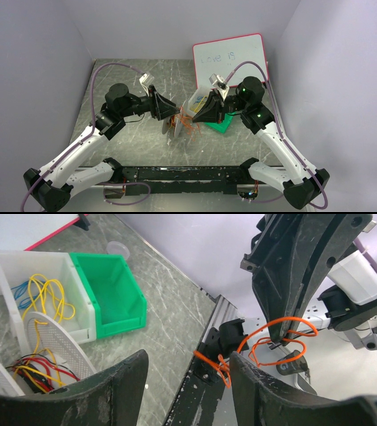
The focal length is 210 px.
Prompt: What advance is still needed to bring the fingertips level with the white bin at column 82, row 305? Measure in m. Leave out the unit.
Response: 0.207

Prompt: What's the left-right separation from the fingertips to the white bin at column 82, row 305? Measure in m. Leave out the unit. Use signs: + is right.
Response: -0.221

